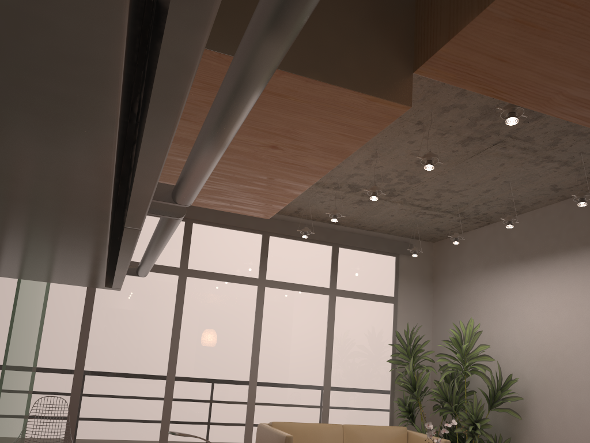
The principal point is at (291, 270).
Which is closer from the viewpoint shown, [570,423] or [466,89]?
[466,89]

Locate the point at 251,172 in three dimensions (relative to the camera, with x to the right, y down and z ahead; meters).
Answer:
(-0.26, -0.64, 3.31)

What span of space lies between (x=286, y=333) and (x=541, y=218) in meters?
3.34

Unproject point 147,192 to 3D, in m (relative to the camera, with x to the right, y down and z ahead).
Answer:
(-0.12, -0.07, 0.42)

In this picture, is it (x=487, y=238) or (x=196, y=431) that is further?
(x=487, y=238)

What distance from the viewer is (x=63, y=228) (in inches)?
22.6

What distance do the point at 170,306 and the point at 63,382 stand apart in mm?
1436

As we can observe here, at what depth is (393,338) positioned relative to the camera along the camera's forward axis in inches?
283

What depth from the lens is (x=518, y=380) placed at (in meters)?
5.79

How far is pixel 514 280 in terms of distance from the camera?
605 centimetres

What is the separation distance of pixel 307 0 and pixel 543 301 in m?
6.07

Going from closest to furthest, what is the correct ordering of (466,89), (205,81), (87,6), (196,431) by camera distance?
1. (87,6)
2. (205,81)
3. (466,89)
4. (196,431)

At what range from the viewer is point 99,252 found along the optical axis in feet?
2.27

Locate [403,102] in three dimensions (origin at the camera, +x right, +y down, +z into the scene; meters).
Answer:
(0.52, -0.77, 2.35)

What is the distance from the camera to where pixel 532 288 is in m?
5.78

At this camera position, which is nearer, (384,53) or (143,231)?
(384,53)

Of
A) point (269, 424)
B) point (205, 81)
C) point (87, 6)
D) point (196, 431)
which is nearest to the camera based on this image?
point (87, 6)

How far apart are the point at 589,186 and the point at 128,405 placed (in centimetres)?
547

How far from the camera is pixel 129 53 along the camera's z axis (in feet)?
1.03

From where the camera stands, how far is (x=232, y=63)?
11.5 inches

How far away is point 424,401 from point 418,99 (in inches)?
187

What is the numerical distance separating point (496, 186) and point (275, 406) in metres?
3.68

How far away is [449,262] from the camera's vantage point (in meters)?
7.26
